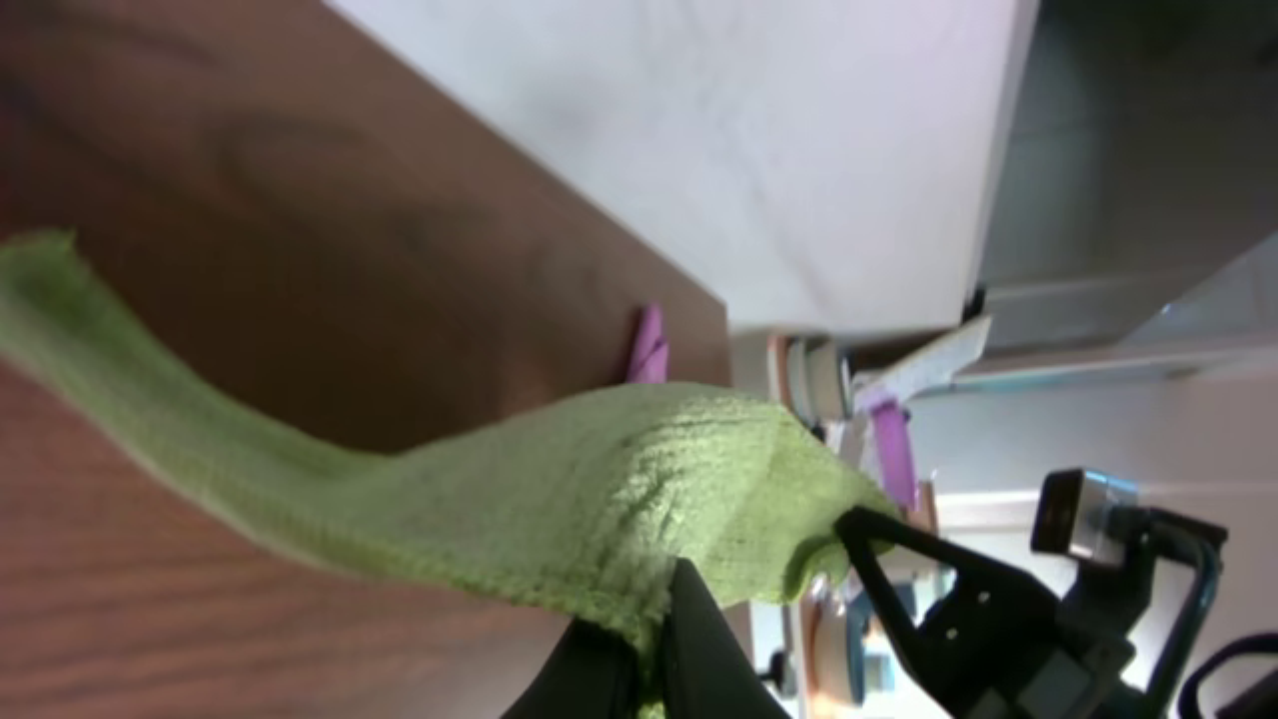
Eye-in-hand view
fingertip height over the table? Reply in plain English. To bring its tips level with the table, the hand must descend 22.0 centimeters.
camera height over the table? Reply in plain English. The camera is 26.1 centimeters above the table.
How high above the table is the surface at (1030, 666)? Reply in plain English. The surface at (1030, 666) is 28.8 centimeters above the table.
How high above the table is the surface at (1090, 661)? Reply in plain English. Measured up from the table, the surface at (1090, 661) is at 30.7 centimeters.
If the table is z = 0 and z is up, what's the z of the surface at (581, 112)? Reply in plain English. Measured up from the table, the surface at (581, 112) is at 4.6 centimeters.
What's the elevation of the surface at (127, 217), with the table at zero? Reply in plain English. Measured up from the table, the surface at (127, 217) is at 0.0 centimeters.
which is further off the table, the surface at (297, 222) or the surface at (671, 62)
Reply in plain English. Of the surface at (297, 222) and the surface at (671, 62), the surface at (671, 62) is higher.
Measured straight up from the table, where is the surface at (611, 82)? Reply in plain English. Relative to the table, the height of the surface at (611, 82) is 8.1 centimeters.
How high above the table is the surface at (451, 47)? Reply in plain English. Measured up from the table, the surface at (451, 47) is at 1.9 centimeters.
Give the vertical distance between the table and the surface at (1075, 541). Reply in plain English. Relative to the table, the height of the surface at (1075, 541) is 31.5 centimeters.
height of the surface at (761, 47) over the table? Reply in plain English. Relative to the table, the height of the surface at (761, 47) is 18.8 centimeters.
